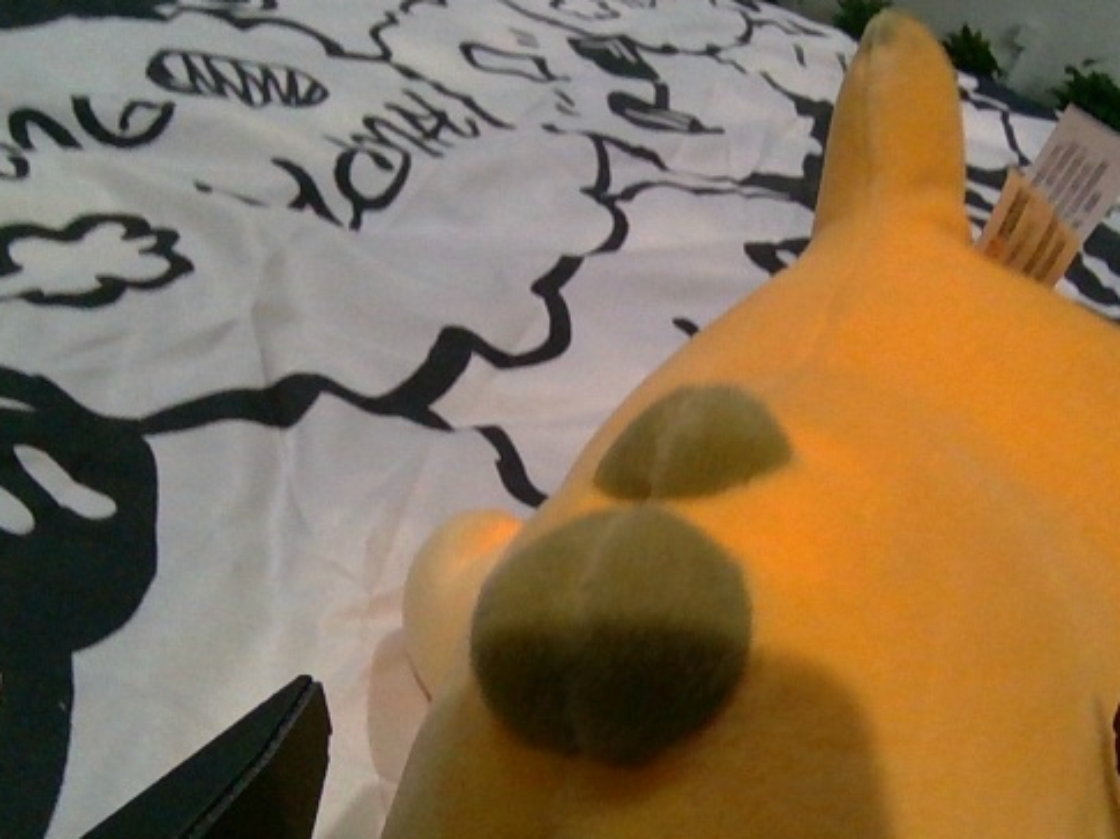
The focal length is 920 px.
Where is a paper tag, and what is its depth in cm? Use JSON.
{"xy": [1056, 188], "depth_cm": 19.5}
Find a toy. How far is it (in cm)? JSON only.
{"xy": [897, 544], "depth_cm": 8.8}
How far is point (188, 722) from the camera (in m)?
0.180
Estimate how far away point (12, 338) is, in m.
0.252
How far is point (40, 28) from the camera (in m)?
0.431
